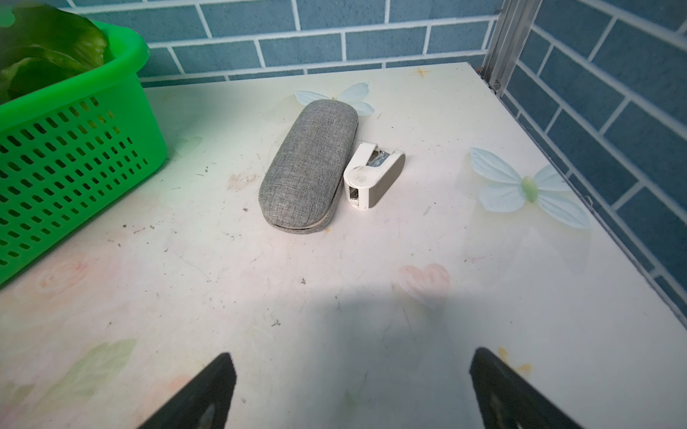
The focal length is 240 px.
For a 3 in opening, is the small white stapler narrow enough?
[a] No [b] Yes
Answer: [b]
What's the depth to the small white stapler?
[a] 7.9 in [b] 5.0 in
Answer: [a]
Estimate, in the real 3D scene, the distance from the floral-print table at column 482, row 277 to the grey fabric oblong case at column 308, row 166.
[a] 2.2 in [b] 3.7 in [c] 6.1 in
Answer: [c]
